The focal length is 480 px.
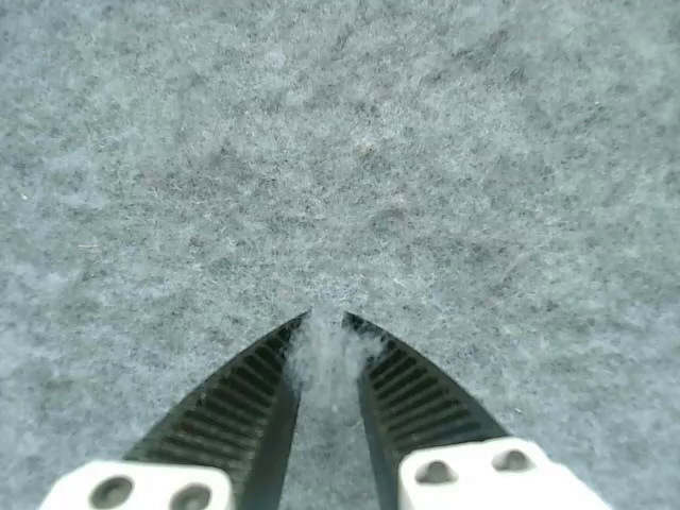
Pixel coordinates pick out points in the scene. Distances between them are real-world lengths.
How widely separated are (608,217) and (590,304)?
25mm

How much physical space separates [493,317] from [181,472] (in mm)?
92

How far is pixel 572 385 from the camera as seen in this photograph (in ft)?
0.43

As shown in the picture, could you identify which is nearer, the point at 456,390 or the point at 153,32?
the point at 456,390

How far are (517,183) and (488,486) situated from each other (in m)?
0.09

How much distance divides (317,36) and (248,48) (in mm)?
21

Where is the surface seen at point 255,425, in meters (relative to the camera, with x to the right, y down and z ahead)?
(-0.016, 0.032, 0.091)

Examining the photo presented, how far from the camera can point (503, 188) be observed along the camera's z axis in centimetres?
13.6

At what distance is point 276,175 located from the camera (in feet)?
0.46

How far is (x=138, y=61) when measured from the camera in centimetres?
14.6

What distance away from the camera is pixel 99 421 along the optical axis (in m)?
0.14

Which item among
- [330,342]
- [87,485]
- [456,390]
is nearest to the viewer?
[87,485]

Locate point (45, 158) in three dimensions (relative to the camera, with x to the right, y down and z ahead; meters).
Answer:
(-0.089, -0.029, 0.146)

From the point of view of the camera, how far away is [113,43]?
0.484ft

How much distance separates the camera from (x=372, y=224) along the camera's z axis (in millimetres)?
138

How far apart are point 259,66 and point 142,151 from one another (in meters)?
0.04

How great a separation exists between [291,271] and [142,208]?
0.159ft

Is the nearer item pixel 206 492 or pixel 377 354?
pixel 206 492

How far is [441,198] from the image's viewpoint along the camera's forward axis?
5.39 inches

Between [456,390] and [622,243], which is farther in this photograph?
[622,243]

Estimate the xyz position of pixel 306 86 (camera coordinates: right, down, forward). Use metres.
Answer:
(-0.010, -0.049, 0.142)

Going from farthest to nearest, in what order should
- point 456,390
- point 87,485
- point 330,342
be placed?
point 330,342, point 456,390, point 87,485

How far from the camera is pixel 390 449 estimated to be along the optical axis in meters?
0.09
